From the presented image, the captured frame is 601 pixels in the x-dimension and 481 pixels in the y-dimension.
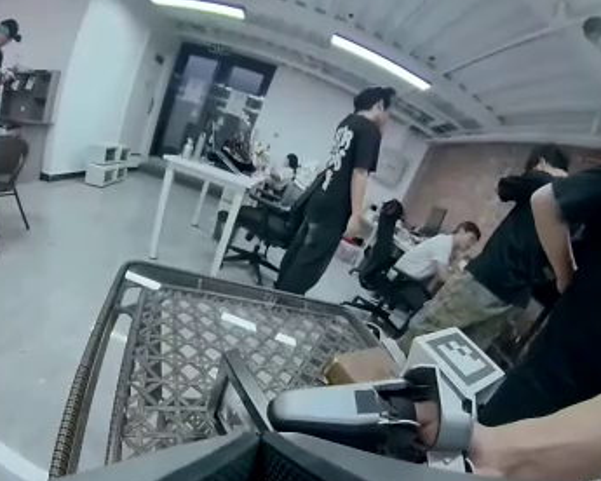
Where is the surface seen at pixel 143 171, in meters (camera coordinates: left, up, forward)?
(2.993, 1.485, 4.684)

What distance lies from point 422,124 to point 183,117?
4.45 m

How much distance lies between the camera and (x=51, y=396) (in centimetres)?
57.1

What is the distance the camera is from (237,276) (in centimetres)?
212.0

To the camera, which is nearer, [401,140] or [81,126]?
[81,126]

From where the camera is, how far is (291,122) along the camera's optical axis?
4.87m

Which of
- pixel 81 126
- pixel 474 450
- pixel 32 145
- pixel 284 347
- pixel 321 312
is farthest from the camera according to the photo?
pixel 81 126

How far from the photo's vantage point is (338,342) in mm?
579

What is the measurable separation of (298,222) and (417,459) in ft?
6.77

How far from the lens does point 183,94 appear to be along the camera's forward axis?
487.2 centimetres

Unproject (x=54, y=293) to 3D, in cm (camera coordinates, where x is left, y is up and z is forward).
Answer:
(130.5, -21.6, 102.5)

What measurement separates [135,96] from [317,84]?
3129 millimetres

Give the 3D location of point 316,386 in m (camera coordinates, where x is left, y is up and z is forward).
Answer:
(-0.034, -0.250, 0.412)

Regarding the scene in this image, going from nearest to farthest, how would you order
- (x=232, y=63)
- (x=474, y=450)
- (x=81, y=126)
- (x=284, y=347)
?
(x=474, y=450)
(x=284, y=347)
(x=81, y=126)
(x=232, y=63)

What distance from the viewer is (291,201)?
3785 millimetres

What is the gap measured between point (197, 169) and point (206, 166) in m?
0.24

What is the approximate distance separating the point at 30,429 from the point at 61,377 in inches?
10.03

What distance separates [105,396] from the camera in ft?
0.72

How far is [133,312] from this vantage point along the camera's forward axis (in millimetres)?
363

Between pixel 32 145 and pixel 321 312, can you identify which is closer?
pixel 321 312

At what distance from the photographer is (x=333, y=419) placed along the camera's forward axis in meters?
0.14

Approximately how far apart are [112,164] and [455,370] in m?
4.14
